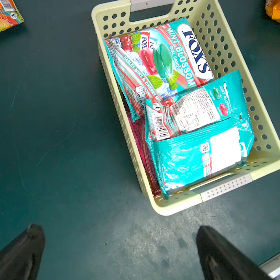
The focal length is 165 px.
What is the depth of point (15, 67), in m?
0.30
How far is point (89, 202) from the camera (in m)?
0.27
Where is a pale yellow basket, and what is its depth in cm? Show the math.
Location: (226, 50)
Endpoints: (148, 19), (222, 193)
Span in the image = sqrt((222 - 148)**2 + (193 - 19)**2) = 189 px
Actual span ~ 29.0 cm
Depth = focal length * actual span / span in the image = 165 * 29.0 / 189 = 25.3 cm
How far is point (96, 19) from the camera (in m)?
0.25
